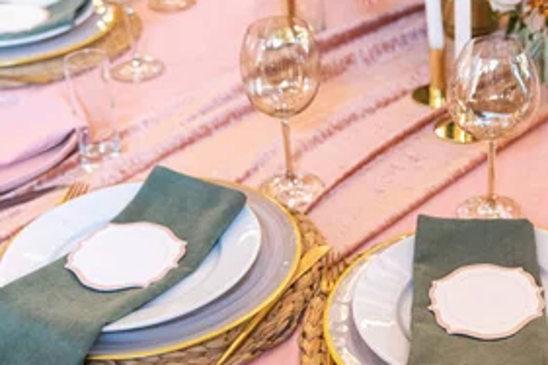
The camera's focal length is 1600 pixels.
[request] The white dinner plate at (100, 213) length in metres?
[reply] 0.25 m
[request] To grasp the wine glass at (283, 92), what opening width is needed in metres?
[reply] 0.08 m
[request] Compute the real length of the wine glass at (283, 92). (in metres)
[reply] 0.22 m
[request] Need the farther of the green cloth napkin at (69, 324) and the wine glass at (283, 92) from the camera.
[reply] the wine glass
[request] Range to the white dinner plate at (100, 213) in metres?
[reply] 1.73 m
